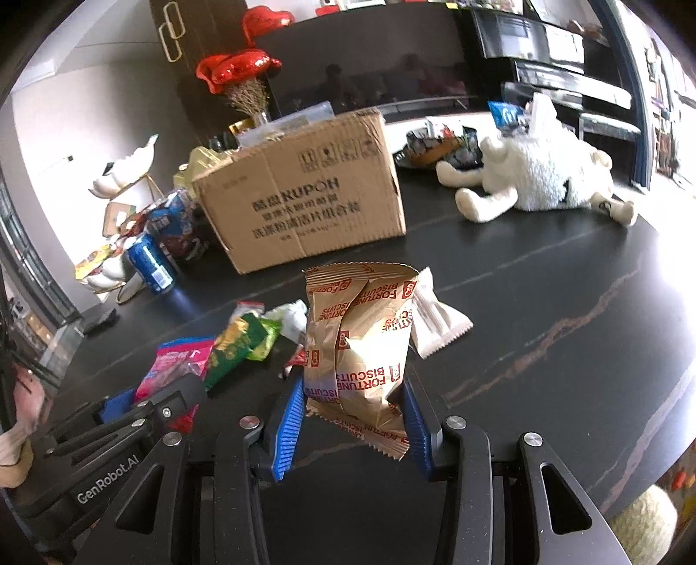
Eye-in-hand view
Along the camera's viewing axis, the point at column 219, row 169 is 253 mm out.
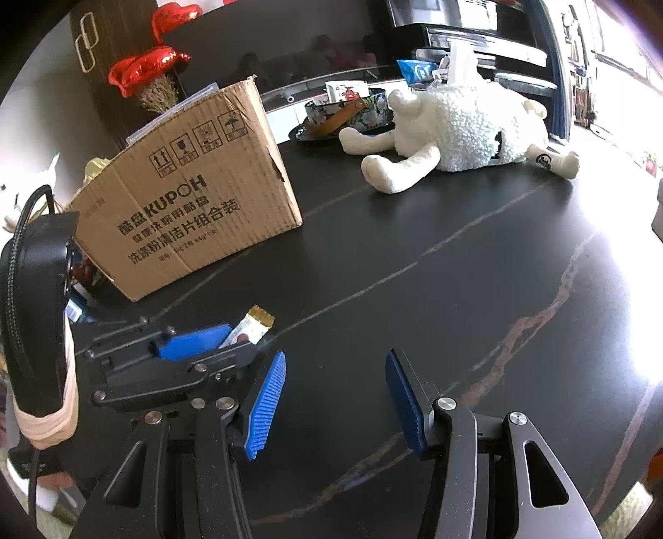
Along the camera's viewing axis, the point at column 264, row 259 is 230 mm out.
